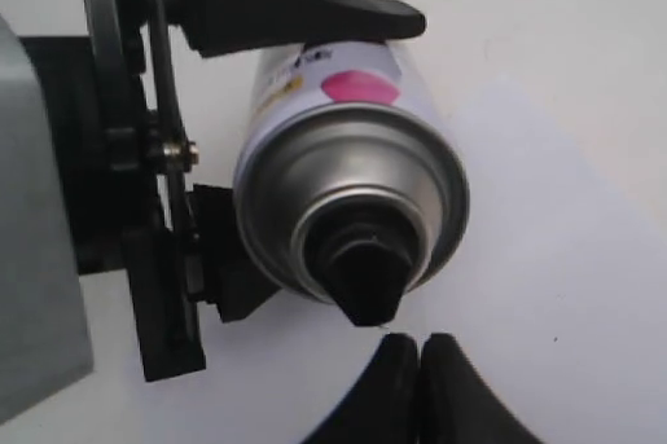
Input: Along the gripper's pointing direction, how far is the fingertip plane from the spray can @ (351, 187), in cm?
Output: 3.6 centimetres in the pointing direction.
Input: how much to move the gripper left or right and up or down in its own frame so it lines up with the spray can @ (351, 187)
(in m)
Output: It's 0.014 metres to the left and 0.034 metres up.
